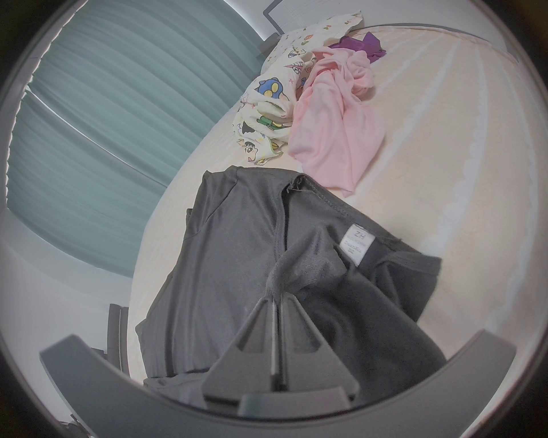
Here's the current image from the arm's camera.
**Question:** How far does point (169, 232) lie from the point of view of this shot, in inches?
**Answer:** 16.5 in.

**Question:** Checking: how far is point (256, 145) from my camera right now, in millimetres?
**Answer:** 222 mm.

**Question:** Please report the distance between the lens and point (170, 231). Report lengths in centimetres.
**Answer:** 41.2 cm.

